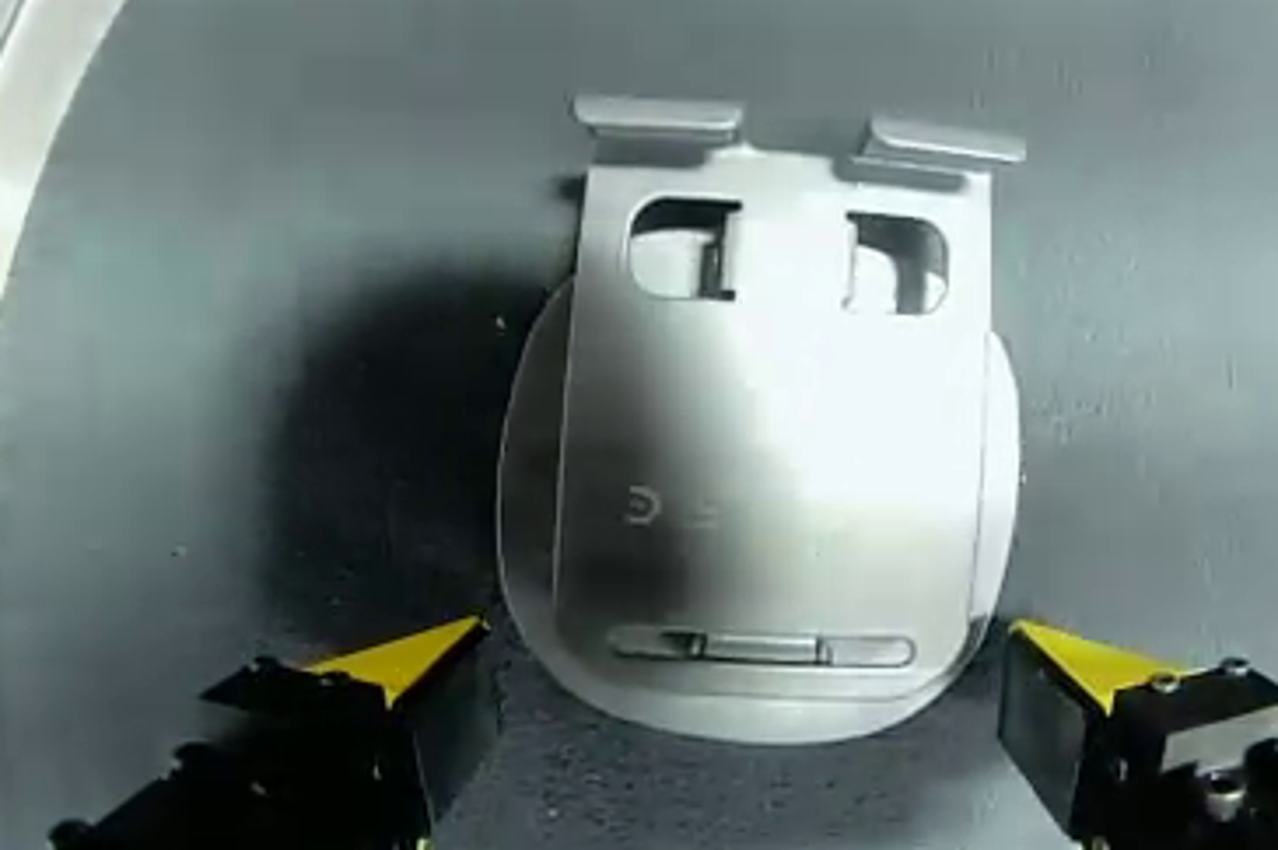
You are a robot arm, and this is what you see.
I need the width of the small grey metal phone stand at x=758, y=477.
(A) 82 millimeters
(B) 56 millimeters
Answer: (A) 82 millimeters
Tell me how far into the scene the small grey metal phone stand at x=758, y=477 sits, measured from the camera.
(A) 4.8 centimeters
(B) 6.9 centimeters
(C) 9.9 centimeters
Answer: (C) 9.9 centimeters
